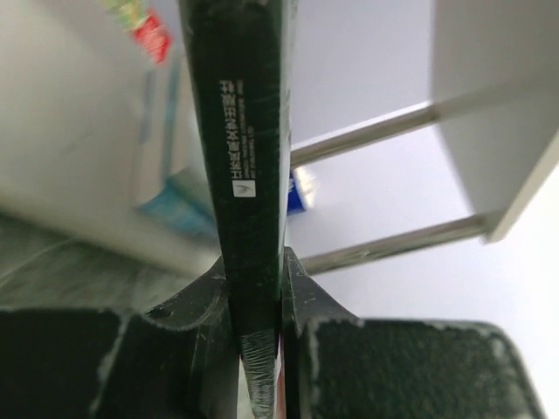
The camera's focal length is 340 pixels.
Tell me if the spot at (98, 115) is nearer to the camera than 60 centimetres.
yes

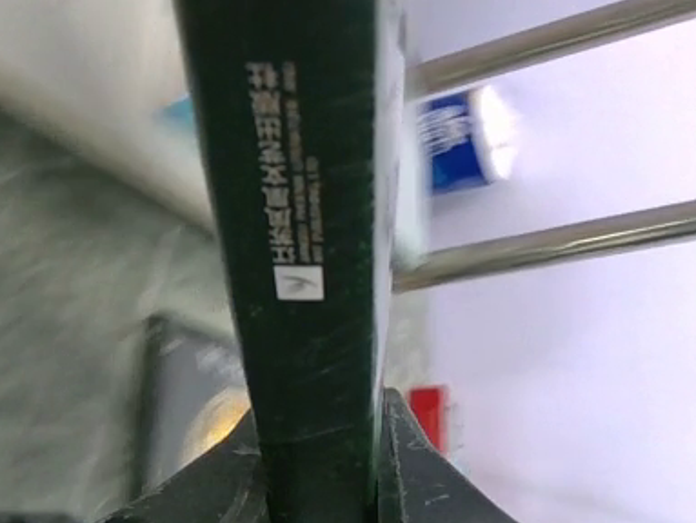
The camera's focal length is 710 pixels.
Tell me if the spot at (275, 407) is nearer to the camera than 5.6 centimetres.
no

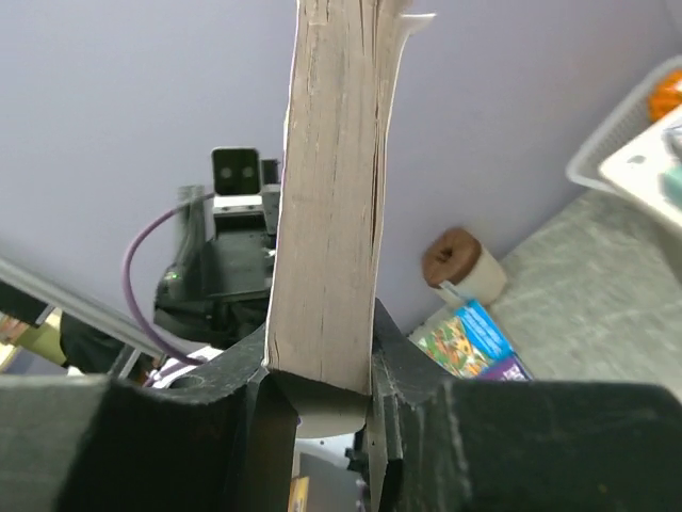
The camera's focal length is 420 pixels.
Tell me if the spot at (569, 36) is nearer to the camera than 30 centimetres.
no

